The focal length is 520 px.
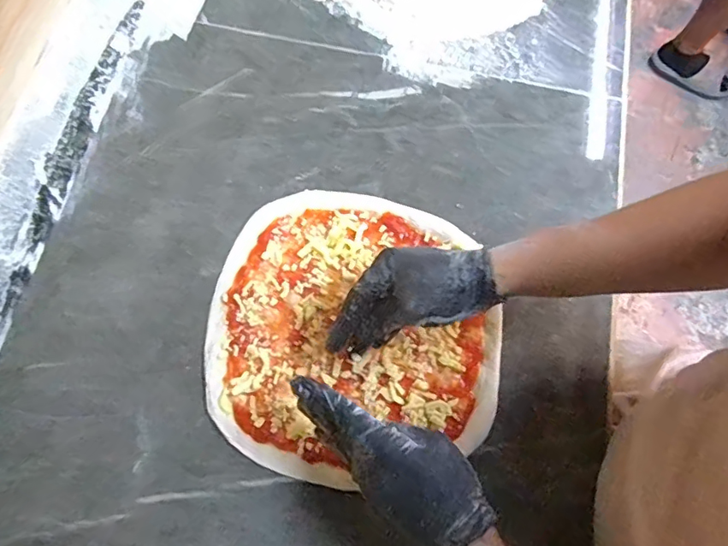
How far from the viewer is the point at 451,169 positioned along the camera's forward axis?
1.927 feet

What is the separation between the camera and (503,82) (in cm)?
61.5

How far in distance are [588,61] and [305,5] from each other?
365 millimetres

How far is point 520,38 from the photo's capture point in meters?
0.63

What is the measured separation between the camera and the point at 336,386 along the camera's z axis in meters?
0.51

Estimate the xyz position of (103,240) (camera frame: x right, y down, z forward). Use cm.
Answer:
(-27.4, -3.5, 56.2)

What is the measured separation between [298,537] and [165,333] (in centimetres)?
23.5

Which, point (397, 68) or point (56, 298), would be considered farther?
point (397, 68)

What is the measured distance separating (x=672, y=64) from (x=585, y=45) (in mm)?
1345

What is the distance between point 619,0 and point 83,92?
2.281 feet

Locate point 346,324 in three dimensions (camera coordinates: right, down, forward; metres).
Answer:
(-0.014, 0.046, 0.461)

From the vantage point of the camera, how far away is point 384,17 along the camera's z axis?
638 millimetres

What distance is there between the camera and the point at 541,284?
41.4 centimetres

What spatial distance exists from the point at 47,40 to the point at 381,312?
51.4 cm

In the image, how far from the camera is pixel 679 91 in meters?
1.65

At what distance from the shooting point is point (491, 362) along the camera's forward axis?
512 mm

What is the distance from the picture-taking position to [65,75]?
622mm

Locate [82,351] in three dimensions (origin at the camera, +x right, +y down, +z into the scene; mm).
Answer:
(-277, 77, 529)

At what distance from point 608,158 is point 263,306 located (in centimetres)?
42.9

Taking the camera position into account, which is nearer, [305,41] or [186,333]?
[186,333]

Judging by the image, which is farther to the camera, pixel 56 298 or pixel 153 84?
pixel 153 84
